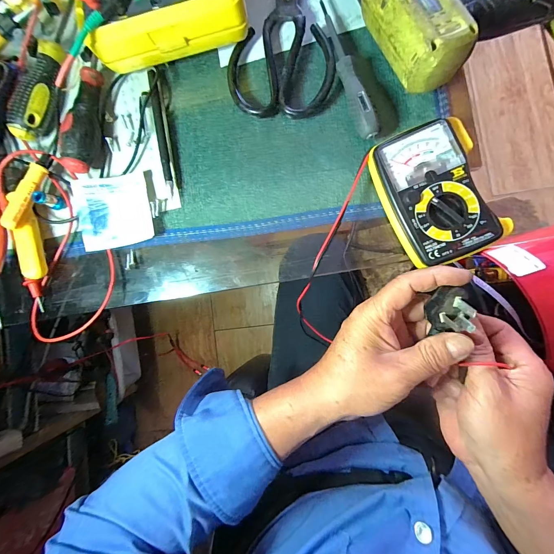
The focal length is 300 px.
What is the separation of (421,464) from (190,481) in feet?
0.899

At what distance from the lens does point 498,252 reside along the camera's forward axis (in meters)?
0.399

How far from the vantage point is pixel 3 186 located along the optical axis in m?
0.309

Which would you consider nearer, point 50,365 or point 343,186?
point 343,186

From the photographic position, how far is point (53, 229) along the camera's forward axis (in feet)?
1.046

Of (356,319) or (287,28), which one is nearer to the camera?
(356,319)

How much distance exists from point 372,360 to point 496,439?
0.118 metres

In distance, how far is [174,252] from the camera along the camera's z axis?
30.0 centimetres

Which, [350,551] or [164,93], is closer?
[350,551]

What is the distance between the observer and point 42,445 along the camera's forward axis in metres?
0.652

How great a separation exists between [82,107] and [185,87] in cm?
10.1

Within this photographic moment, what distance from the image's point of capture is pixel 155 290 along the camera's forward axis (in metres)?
0.302

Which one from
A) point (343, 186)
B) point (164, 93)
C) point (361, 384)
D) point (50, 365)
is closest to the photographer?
point (361, 384)

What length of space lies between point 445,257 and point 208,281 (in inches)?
8.38

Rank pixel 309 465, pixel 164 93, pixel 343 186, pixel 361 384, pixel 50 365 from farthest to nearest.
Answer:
pixel 50 365
pixel 309 465
pixel 164 93
pixel 343 186
pixel 361 384

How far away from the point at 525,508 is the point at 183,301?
940mm

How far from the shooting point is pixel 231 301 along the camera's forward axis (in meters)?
0.987

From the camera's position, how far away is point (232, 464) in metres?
0.253

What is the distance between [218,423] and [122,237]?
0.201 metres

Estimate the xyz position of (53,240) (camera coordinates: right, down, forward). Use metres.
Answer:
(-0.236, -0.039, 0.321)

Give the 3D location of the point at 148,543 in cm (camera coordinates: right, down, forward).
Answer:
(-10.2, 21.2, 24.7)

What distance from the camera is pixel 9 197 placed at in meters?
0.299

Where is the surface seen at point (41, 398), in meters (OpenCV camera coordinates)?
(-0.527, 0.272, 0.690)
